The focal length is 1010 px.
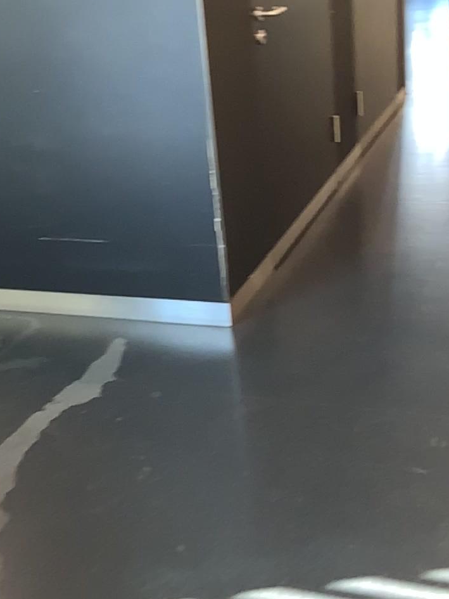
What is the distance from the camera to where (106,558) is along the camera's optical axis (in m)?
2.47

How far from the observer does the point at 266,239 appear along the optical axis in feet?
13.9

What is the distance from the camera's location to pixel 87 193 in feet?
11.6

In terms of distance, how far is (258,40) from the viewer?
4027 mm

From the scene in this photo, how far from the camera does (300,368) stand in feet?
10.8

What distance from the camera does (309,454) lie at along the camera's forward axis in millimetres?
2832

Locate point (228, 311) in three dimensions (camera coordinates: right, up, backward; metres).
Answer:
(0.02, -0.04, -3.71)

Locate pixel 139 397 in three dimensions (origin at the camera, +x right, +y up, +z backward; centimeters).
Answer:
(-27, -31, -322)

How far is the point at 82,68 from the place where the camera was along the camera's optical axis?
132 inches

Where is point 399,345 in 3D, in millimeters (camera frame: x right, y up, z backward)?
(589, -151, -3384)

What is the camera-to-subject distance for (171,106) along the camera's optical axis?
331cm

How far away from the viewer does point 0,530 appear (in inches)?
103
